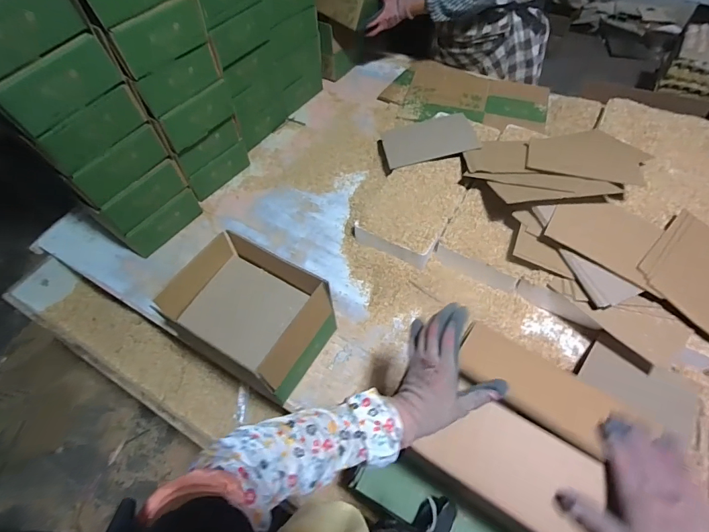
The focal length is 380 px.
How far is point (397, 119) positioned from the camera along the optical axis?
115.3cm

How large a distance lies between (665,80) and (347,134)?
182.8cm

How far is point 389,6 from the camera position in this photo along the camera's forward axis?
3.607 feet

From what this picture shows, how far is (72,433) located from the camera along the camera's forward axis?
4.418 ft

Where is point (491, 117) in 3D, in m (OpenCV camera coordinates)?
(0.406, -0.440, 1.128)

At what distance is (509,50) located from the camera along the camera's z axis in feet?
3.879

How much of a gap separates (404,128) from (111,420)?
4.628 ft

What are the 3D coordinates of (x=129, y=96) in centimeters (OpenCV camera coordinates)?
(-42.1, -31.8, 71.4)

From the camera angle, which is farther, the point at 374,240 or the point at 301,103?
the point at 301,103

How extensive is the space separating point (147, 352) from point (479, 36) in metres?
1.278

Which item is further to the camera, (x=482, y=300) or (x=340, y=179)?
(x=340, y=179)

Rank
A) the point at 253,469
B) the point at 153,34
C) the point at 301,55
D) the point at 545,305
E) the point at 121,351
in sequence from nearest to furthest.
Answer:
the point at 253,469 < the point at 153,34 < the point at 545,305 < the point at 121,351 < the point at 301,55

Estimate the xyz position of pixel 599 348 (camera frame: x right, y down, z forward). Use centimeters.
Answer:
(47.6, 15.9, 73.9)

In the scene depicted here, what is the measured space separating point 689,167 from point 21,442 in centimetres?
218.2

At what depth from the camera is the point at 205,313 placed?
717mm

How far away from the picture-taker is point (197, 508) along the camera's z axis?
0.268m

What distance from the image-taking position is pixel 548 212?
2.561ft

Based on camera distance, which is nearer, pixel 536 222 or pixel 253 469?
pixel 253 469

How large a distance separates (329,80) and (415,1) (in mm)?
344

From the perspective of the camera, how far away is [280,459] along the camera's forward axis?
0.367m

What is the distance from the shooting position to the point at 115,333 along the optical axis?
3.061 feet

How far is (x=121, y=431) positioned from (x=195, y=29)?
52.19 inches

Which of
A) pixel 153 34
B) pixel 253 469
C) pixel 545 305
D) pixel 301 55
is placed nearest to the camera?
pixel 253 469
